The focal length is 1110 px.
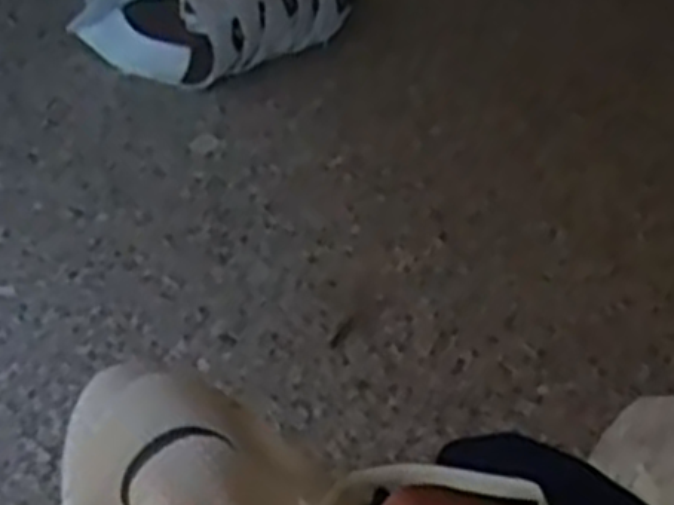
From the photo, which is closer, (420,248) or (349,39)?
(420,248)

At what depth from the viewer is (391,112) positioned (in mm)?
1328

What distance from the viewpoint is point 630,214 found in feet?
3.96

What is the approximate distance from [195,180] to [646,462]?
60.9 centimetres

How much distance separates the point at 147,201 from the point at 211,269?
0.414 ft

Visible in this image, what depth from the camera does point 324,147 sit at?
1293 millimetres

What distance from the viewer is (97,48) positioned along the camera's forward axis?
4.677ft

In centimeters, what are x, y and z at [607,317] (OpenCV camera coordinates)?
(27.4, 6.6, 111.6)

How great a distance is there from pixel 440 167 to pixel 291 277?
0.23 m

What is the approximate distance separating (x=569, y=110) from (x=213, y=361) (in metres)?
0.53

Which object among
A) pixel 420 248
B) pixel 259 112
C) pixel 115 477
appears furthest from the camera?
pixel 259 112

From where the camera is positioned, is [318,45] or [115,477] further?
[318,45]

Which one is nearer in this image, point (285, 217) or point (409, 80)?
point (285, 217)

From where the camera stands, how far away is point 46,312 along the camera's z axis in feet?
3.69

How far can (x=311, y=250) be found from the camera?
1.18 m

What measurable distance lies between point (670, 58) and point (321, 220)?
572mm

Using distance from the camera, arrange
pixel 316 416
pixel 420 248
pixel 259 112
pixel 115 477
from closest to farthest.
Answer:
pixel 115 477 < pixel 316 416 < pixel 420 248 < pixel 259 112

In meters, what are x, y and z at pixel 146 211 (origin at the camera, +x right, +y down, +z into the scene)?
(-0.205, -0.045, 1.223)

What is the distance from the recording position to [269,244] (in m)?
1.19

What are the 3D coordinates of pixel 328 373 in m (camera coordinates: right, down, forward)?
(-0.007, 0.117, 1.100)

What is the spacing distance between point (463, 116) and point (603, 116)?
0.548ft

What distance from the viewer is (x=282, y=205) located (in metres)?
1.23

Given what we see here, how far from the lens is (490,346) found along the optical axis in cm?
112.1
